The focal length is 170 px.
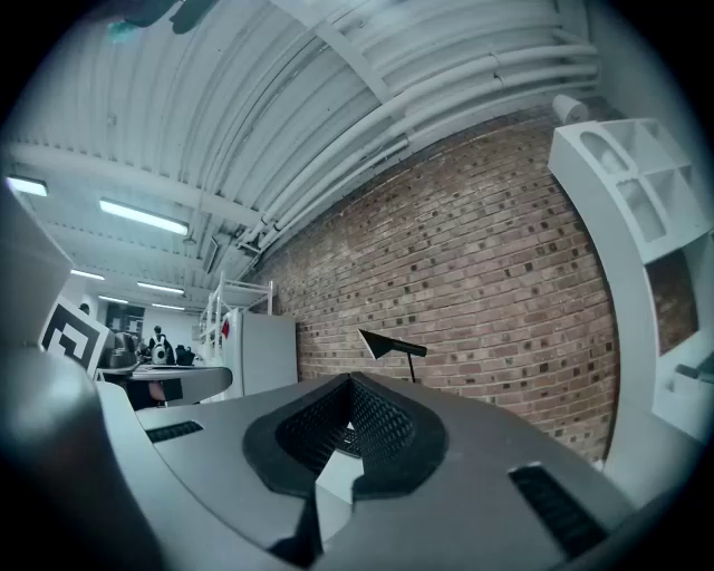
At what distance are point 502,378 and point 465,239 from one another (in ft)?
2.38

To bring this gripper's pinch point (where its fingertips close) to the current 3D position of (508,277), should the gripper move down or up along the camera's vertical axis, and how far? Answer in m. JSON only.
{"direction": "up", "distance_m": 0.104}

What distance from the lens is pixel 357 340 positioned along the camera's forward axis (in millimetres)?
1115

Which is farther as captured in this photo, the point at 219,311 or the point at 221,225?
the point at 221,225

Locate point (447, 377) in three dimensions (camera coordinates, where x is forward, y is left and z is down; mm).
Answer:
(734, -469, 454)

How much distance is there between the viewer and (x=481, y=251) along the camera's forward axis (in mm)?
742

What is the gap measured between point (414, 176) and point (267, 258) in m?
2.21

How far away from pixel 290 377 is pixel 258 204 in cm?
197.4

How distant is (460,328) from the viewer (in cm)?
75.1

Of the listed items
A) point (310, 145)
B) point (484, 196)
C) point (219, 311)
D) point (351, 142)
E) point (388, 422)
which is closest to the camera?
point (388, 422)

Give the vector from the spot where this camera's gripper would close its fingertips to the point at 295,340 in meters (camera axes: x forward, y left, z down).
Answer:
(1.322, 0.530, 0.421)

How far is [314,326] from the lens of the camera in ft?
4.63

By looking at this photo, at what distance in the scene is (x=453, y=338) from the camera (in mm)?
762

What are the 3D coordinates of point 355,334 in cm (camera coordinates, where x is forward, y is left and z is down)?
(113.7, -0.1, 31.8)

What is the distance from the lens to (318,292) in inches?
57.26

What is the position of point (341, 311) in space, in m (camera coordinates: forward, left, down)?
(1.249, 0.099, 0.179)

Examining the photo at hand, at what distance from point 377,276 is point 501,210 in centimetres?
83.4

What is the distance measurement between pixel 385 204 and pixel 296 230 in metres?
1.23

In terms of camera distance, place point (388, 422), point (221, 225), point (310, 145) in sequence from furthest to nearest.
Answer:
point (221, 225) > point (310, 145) > point (388, 422)

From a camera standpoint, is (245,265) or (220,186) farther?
(245,265)

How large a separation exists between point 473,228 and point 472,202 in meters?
0.17

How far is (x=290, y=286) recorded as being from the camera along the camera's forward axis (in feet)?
5.81

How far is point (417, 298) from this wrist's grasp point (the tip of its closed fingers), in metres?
0.89

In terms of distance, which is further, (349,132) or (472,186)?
(349,132)

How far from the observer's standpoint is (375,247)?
1.17 meters

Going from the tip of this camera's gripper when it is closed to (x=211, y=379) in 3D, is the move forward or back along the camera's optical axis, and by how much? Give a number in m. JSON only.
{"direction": "forward", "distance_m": 0.022}

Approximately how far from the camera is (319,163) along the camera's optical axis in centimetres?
111.1
